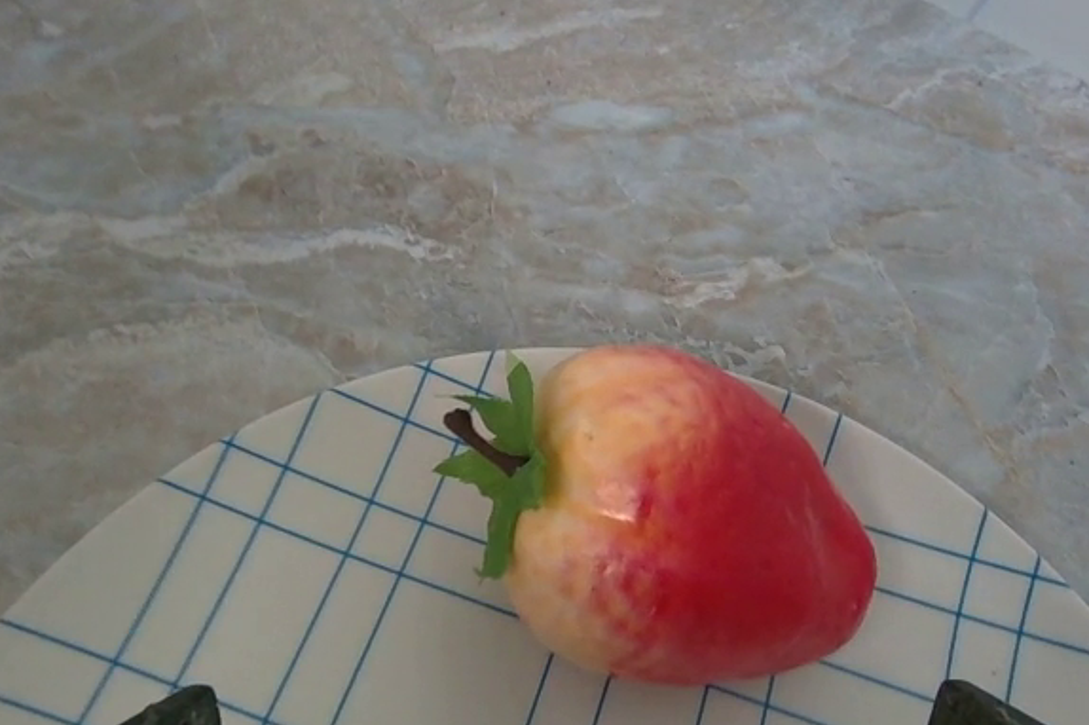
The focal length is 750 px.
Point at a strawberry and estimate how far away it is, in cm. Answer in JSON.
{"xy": [678, 515], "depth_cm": 11.1}
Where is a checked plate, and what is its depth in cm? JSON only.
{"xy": [272, 625], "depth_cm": 14.9}
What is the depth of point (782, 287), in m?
0.201
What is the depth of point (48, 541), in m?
0.159
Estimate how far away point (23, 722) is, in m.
0.137
